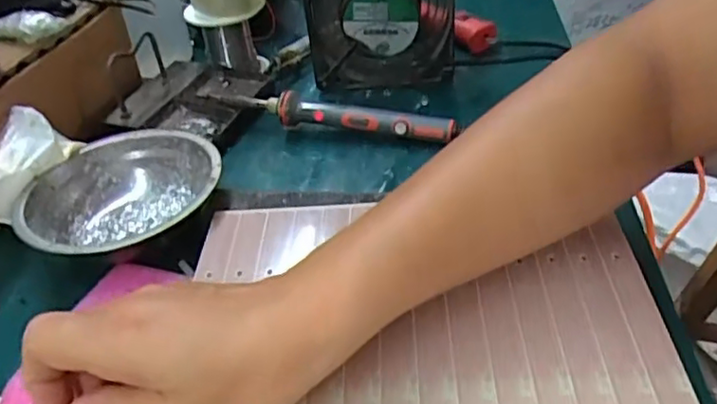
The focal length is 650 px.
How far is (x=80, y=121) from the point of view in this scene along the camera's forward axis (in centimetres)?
51.8

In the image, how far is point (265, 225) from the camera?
40.0 centimetres

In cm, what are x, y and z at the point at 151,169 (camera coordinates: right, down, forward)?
(-14.9, -2.4, 46.9)

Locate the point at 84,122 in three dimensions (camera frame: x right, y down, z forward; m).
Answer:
(-0.219, -0.063, 0.519)

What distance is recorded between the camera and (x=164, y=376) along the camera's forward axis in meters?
0.262

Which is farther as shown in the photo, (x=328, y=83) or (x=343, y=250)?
(x=328, y=83)

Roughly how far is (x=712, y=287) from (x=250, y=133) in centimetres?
67.7

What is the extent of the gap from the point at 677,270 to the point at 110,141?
2.806ft

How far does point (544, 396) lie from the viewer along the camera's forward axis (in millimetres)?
290

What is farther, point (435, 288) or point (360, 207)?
point (360, 207)

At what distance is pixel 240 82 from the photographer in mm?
575

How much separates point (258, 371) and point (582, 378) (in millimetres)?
146

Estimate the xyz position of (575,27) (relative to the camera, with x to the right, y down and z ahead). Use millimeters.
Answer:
(457, -367, 1371)

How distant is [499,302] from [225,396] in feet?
0.474

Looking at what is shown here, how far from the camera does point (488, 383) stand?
297mm

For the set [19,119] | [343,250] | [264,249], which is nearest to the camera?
[343,250]

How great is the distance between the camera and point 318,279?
0.938 feet

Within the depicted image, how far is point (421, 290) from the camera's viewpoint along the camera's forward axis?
0.300 meters

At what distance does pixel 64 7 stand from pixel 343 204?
286mm

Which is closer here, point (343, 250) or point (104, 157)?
point (343, 250)

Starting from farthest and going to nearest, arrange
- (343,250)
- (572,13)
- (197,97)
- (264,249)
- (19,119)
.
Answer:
(572,13)
(197,97)
(19,119)
(264,249)
(343,250)

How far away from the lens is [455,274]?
1.020 feet

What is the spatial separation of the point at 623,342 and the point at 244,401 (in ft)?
0.585
